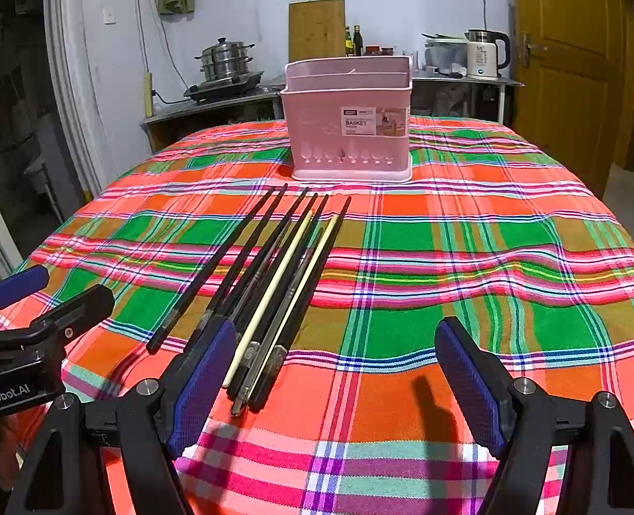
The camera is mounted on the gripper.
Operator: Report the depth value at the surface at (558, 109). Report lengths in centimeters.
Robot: 115.6 centimeters
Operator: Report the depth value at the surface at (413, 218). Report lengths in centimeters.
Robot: 28.2 centimeters
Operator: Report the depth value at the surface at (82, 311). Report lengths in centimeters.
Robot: 12.2 centimeters
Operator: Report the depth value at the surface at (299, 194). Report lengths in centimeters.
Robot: 34.7 centimeters
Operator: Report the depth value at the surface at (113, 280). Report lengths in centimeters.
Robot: 25.7 centimeters
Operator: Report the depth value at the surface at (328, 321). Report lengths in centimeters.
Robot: 19.6 centimeters
